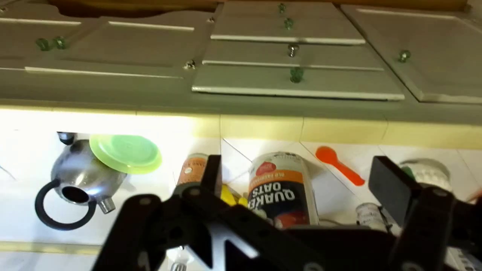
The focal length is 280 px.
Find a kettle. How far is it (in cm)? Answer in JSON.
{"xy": [86, 181], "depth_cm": 75.6}
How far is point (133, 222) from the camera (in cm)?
9.5
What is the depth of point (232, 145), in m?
0.553
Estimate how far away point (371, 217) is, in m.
0.632
